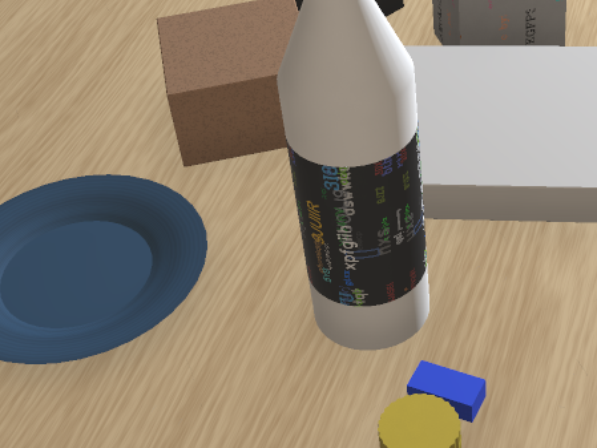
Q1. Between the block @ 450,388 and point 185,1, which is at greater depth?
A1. Point 185,1 is further away.

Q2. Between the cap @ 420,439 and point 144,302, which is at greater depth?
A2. Point 144,302 is further away.

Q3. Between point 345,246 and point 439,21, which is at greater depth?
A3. Point 439,21 is further away.

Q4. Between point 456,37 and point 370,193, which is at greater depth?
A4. Point 456,37 is further away.

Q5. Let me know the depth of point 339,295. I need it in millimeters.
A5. Its depth is about 726 mm.

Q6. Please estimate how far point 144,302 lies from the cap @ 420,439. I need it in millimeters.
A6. Somewhere around 225 mm.

